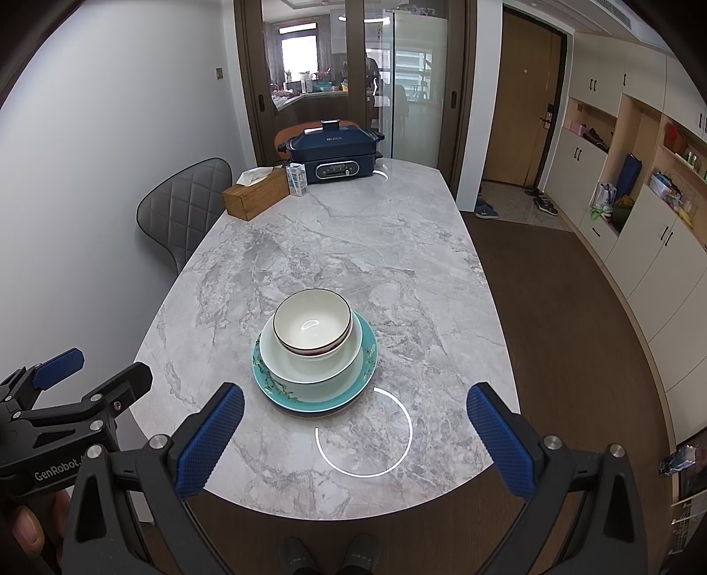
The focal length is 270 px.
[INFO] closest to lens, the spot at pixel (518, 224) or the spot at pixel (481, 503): spot at pixel (481, 503)
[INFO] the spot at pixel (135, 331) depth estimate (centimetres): 88.2
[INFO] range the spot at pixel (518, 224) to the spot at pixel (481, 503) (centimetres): 230.7
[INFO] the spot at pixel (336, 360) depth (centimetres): 38.0
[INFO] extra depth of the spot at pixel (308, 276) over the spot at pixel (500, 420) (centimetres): 52.6
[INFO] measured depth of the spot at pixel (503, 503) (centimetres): 85.2
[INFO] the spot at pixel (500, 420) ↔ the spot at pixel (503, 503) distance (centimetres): 130.0
